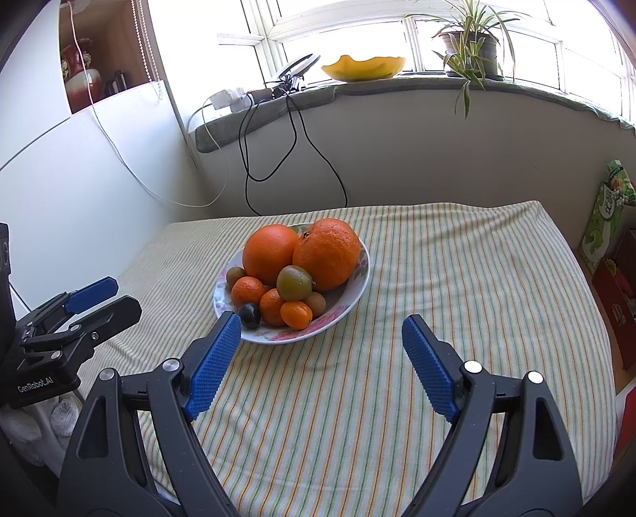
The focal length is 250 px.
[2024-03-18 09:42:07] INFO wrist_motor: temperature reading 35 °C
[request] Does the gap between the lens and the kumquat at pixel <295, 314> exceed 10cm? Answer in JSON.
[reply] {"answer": true}
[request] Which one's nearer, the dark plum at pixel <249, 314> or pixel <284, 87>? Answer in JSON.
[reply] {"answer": "dark plum at pixel <249, 314>"}
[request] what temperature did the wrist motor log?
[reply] 35 °c
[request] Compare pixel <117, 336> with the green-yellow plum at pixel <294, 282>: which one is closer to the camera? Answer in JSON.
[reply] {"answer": "green-yellow plum at pixel <294, 282>"}
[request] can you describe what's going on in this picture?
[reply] a plate of mixed fruit sits on a table covered with a striped cloth, with dark gripper jaws with blue pads reaching in from the front. behind it is a curved windowsill with a yellow bowl, a potted plant and some hanging cables. part of another gripper shows at the left edge.
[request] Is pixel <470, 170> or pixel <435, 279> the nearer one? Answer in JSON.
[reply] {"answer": "pixel <435, 279>"}
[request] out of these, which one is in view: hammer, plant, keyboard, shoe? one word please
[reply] plant
